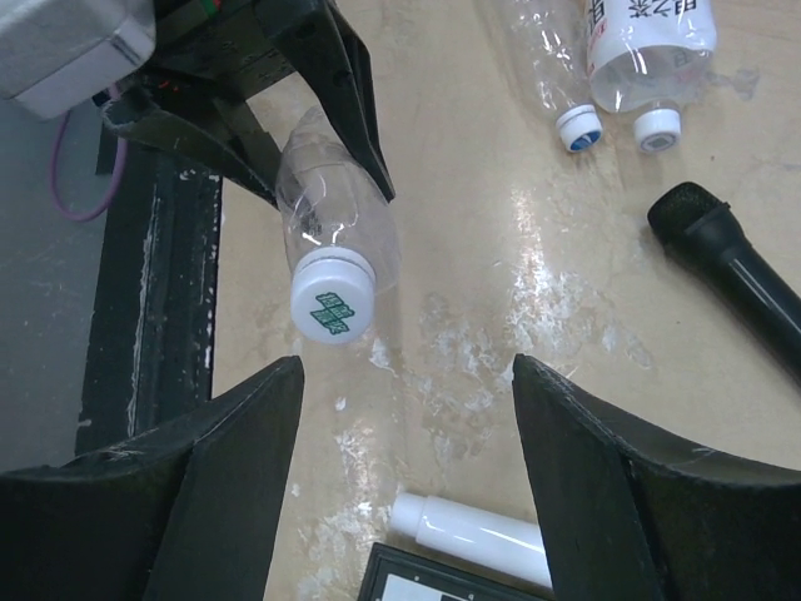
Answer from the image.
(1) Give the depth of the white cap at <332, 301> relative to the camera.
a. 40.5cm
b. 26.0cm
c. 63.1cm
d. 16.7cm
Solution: d. 16.7cm
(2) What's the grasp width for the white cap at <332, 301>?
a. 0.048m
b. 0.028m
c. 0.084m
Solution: b. 0.028m
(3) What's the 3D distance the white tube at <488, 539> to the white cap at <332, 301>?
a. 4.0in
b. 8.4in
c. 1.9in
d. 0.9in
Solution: b. 8.4in
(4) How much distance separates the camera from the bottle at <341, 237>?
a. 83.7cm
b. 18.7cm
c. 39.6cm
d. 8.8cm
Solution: b. 18.7cm
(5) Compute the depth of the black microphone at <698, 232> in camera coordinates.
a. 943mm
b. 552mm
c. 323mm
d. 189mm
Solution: c. 323mm
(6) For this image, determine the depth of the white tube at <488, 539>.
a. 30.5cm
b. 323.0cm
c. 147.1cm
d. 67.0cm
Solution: a. 30.5cm
